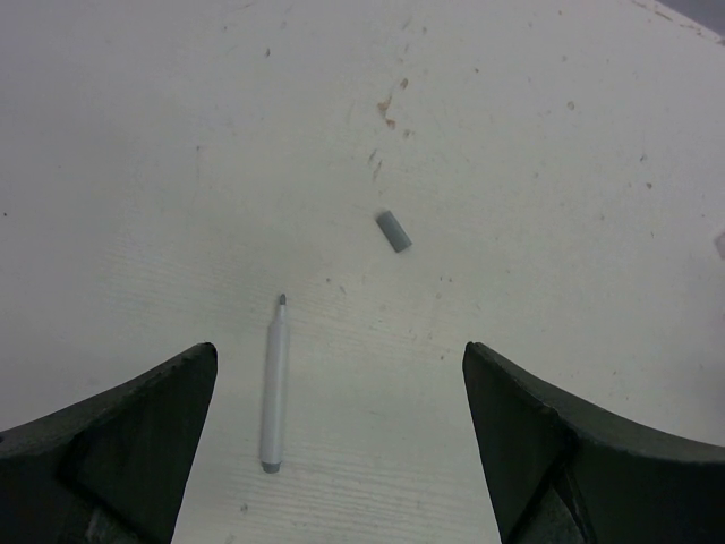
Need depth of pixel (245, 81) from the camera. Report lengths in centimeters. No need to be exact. Looks like 31 cm.
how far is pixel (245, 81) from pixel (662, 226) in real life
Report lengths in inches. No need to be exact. About 15 in apart.
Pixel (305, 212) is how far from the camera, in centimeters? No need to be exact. The camera is 31 cm from pixel (305, 212).
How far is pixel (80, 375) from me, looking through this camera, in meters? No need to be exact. I'd estimate 0.26 m.
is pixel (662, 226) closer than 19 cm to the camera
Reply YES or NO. NO
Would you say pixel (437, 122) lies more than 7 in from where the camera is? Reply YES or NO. YES
